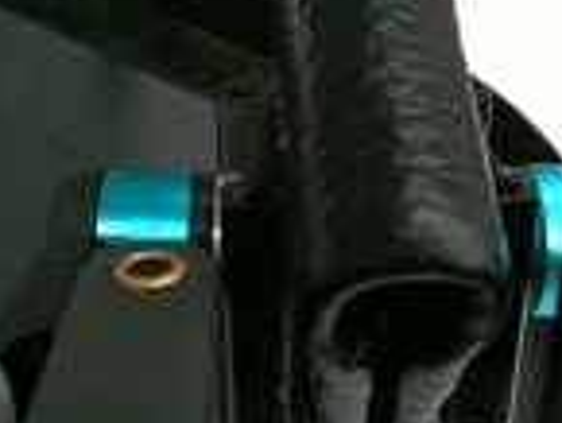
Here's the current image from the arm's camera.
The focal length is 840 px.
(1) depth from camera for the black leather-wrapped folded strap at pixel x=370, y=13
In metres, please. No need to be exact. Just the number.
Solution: 0.08
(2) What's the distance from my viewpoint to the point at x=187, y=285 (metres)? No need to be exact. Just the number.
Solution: 0.08
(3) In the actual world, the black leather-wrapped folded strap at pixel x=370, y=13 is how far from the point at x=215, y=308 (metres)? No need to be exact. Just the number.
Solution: 0.03
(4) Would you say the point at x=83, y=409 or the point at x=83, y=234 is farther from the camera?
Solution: point at x=83, y=234
